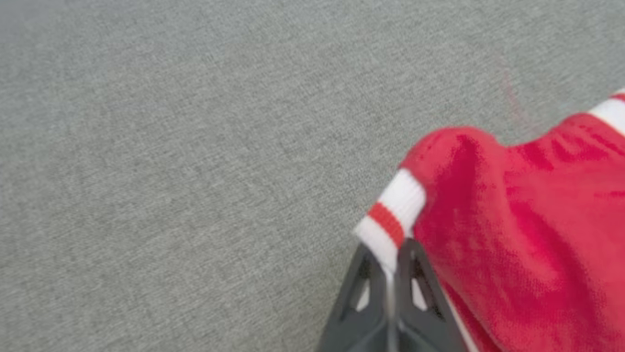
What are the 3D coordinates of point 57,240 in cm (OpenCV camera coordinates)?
(-8.7, 2.3, 17.2)

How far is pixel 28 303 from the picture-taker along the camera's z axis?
16.1 cm

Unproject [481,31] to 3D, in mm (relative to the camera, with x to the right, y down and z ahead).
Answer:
(80, -69, 210)

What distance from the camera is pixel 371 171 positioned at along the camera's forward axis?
6.87 inches

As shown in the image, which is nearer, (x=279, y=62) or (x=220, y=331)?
(x=220, y=331)

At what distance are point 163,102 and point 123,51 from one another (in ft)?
0.127

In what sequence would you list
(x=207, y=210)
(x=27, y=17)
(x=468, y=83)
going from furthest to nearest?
(x=27, y=17) > (x=468, y=83) > (x=207, y=210)

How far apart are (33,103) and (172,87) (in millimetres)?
56

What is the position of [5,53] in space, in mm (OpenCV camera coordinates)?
(-134, -53, 230)

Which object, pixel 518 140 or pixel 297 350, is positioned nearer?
pixel 297 350

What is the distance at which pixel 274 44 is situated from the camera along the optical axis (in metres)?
0.215

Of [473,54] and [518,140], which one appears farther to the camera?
[473,54]

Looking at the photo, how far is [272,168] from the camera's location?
179 mm

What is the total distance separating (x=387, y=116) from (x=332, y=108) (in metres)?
0.023

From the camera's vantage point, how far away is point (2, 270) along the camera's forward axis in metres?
0.168

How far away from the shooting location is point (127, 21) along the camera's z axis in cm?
23.4

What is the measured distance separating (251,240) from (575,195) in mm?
119

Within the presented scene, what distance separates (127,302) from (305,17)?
0.476 feet

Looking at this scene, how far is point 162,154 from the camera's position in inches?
7.36

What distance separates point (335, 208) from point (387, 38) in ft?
0.298

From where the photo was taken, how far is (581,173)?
0.162 metres

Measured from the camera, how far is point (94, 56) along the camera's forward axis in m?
0.222

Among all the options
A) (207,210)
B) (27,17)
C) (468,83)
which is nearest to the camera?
(207,210)
